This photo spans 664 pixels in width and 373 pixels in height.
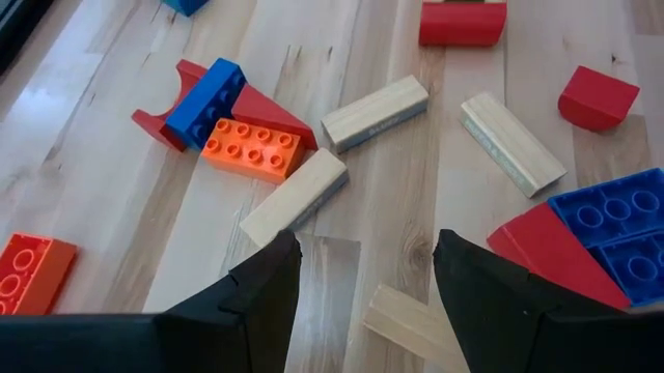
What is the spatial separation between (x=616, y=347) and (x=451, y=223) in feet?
0.57

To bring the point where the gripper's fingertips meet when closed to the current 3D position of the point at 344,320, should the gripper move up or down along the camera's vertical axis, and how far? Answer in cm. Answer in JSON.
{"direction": "down", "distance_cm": 5.8}

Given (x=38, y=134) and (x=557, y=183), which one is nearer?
(x=557, y=183)

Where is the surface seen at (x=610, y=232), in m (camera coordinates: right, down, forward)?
(0.151, 0.024, 0.182)

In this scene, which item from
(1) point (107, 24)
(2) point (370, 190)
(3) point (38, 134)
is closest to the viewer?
(2) point (370, 190)

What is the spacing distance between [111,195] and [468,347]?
0.868 ft

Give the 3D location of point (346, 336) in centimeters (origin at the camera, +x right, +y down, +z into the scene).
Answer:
(0.6, 8.5, 19.4)

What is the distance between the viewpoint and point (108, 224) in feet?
0.79

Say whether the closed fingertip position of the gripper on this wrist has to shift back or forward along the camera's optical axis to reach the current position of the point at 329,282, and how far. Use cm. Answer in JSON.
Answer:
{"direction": "forward", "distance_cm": 9.8}

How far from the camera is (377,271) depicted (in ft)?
0.68

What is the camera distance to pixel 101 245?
0.771 feet

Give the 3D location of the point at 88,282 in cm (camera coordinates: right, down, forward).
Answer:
(-16.7, 6.3, 22.5)

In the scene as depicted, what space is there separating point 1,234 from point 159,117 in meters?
0.15

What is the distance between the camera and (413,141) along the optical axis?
9.45 inches

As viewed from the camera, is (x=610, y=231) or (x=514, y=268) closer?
(x=514, y=268)

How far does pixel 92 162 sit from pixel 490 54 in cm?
32.7

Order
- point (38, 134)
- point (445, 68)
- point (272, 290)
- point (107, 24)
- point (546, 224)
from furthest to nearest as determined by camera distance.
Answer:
point (107, 24) > point (38, 134) > point (445, 68) > point (546, 224) > point (272, 290)

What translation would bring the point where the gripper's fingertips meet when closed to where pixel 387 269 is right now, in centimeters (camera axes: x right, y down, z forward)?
(2.2, 3.0, 9.7)

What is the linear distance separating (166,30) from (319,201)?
0.24m

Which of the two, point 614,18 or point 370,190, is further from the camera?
point 614,18

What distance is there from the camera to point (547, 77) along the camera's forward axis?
0.25m

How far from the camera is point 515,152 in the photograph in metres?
0.21

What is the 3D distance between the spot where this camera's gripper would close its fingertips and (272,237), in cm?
11.0

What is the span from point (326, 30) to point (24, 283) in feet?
0.94

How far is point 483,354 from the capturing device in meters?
0.08

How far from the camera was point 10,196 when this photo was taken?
260 mm

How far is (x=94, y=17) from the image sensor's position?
33.8 centimetres
